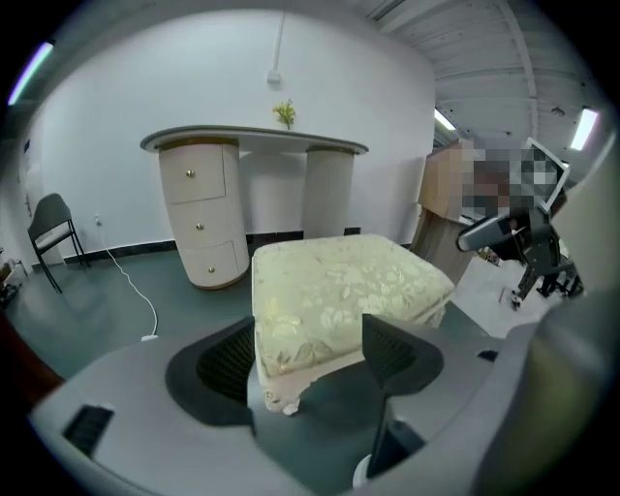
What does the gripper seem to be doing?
Approaching a cushioned stool
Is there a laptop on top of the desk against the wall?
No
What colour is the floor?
Dark green
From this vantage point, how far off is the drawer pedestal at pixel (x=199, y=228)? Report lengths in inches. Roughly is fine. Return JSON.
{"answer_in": 21}
